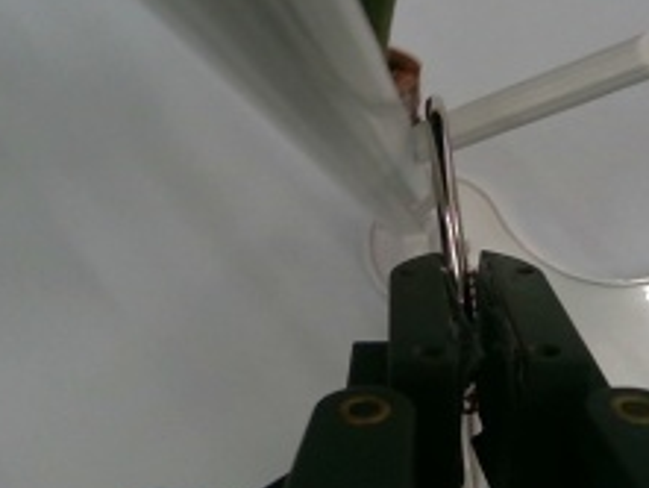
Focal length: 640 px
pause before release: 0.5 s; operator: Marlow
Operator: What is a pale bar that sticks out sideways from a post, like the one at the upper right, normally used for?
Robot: Hanging things on
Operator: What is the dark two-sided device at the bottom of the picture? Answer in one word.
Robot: Gripper
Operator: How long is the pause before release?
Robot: The pause before release is 0.5 s.
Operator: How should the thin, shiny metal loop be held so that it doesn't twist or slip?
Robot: Pinch it firmly near its lower end and keep it steady while moving slowly.
Operator: Judging from the image, how far is point [13, 69] from the white side peg located at [550, 86]?
Robot: Approximately 307 mm
